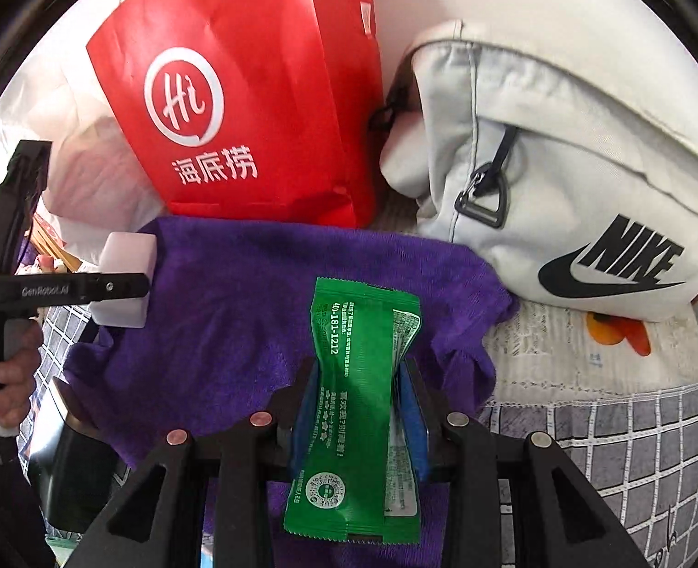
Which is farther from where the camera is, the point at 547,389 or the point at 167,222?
the point at 167,222

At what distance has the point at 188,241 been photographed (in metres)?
0.251

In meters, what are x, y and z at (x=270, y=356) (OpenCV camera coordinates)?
(-0.054, 0.049, 0.184)

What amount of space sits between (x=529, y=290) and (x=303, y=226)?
172 millimetres

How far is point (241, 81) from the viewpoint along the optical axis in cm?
13.1

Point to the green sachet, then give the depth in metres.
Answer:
(360,409), 0.097 metres

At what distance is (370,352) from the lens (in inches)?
4.38

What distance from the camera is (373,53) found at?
16.8cm

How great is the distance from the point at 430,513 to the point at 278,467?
83mm

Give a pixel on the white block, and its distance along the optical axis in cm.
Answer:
[130,252], 19.5 cm

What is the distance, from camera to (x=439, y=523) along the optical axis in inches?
3.37

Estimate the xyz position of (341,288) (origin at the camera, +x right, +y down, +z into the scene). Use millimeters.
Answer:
(-3, 2, 133)

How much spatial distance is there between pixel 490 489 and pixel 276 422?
0.060 meters

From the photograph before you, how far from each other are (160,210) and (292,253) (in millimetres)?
205

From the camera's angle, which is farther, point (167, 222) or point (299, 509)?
point (167, 222)

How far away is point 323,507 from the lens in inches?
2.90

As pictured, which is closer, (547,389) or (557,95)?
(557,95)

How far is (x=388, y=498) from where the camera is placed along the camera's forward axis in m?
0.076

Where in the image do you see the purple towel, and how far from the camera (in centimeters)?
(243,303), 21.3 centimeters

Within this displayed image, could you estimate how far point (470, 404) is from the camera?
12.0 centimetres
